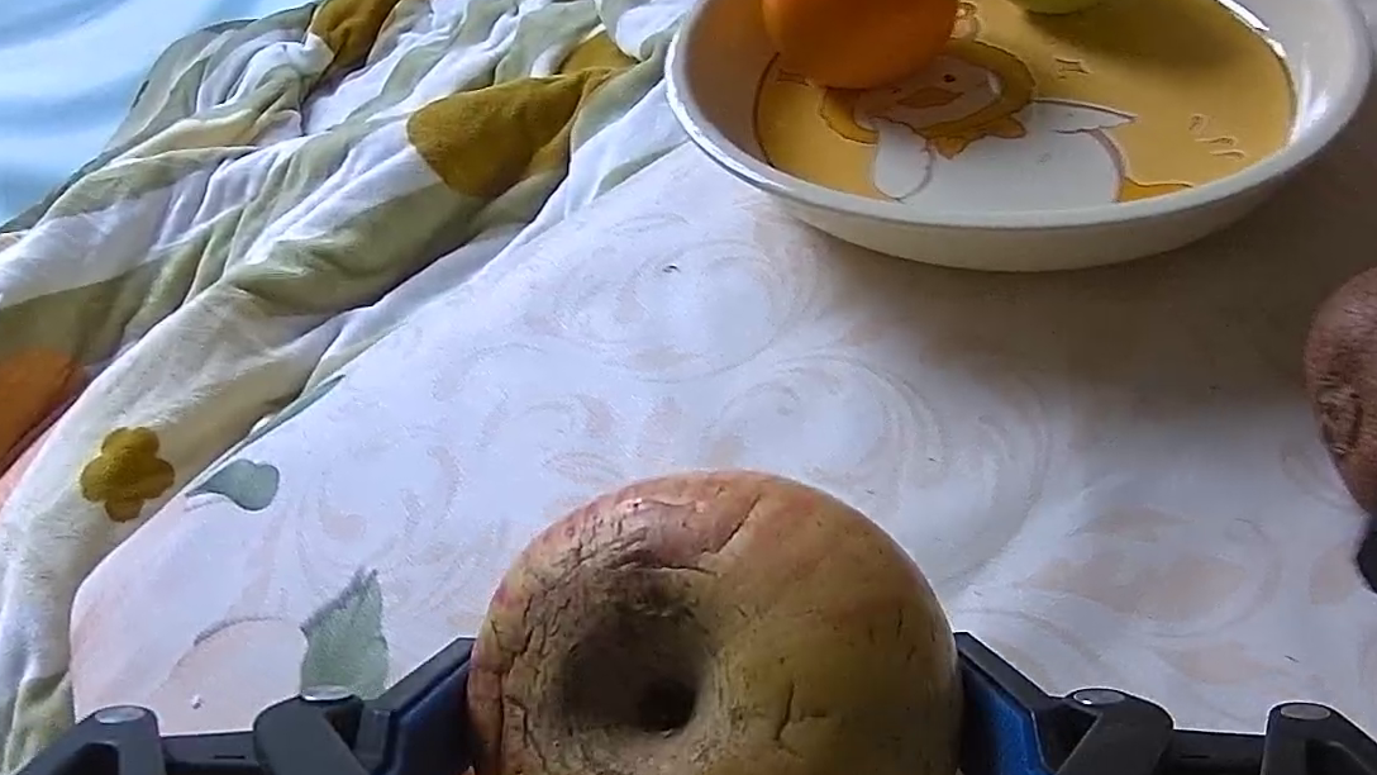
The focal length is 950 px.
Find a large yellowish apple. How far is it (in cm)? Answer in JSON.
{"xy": [718, 697], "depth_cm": 10.8}
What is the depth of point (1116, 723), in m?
0.09
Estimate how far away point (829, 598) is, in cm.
10.9
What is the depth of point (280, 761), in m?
0.08
